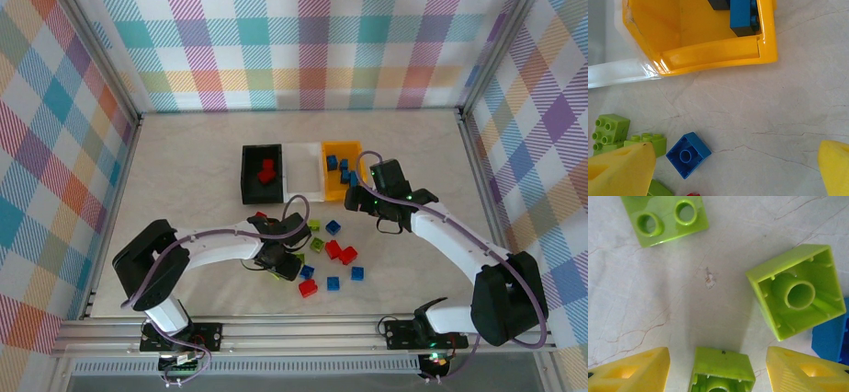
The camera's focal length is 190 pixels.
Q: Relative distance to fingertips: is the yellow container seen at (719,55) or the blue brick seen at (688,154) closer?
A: the yellow container
